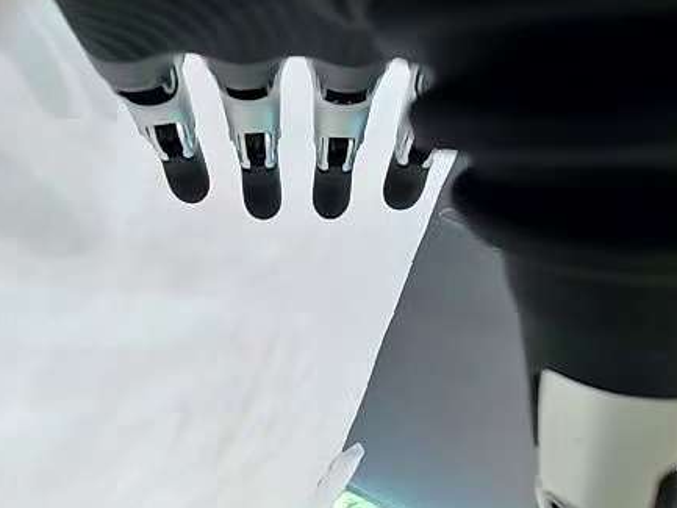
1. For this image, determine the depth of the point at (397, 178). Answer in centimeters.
16.7 cm from the camera.
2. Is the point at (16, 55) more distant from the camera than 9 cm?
yes
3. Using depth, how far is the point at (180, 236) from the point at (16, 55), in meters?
Estimated: 0.111 m.
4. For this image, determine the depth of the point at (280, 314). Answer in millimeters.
The camera is 404 mm from the point at (280, 314).
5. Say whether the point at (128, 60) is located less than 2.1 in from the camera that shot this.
no
